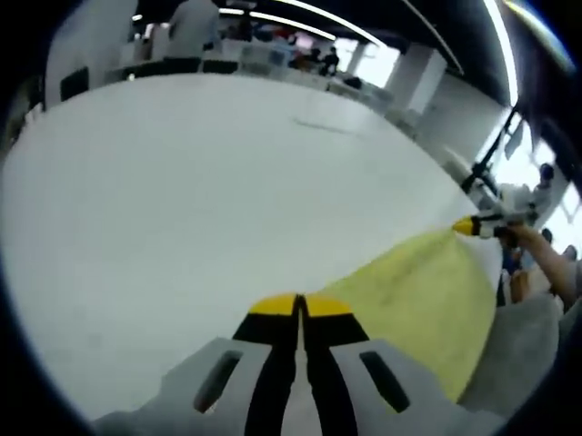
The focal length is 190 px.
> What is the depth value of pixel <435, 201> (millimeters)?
roughly 399 millimeters
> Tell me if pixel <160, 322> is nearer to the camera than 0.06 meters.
no
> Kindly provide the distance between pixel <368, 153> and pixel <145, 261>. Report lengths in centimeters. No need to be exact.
roughly 48 centimeters
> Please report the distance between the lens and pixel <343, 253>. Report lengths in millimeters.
roughly 202 millimeters
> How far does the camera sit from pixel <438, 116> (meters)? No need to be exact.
roughly 3.32 meters
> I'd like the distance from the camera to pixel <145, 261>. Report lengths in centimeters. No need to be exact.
roughly 13 centimeters
